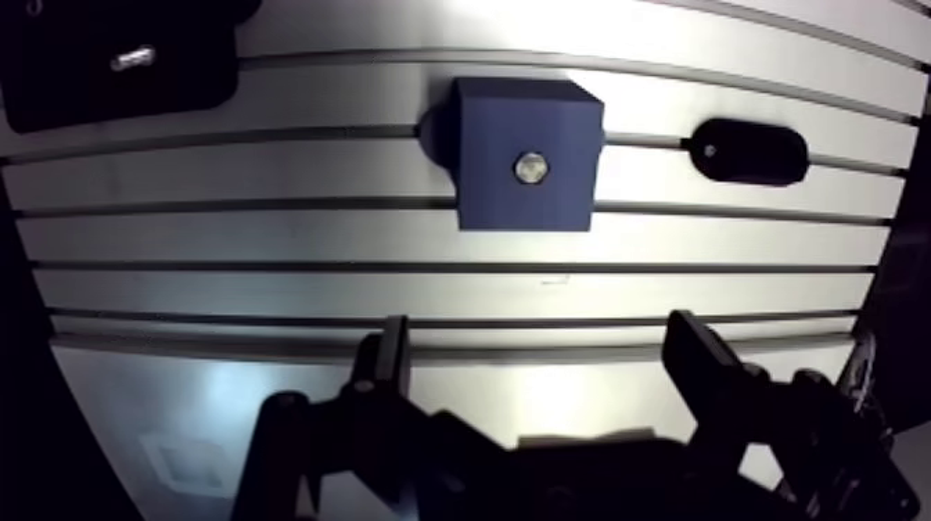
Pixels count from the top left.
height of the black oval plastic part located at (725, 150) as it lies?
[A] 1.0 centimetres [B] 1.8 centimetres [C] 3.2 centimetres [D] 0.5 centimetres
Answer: C
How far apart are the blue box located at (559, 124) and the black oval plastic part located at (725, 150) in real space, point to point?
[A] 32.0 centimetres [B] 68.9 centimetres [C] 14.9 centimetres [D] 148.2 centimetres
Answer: C
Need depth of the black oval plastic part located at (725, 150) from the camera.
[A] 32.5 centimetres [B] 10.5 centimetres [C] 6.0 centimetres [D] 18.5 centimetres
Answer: A
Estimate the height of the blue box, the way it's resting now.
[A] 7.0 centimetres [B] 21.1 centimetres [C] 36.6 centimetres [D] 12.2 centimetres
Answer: A
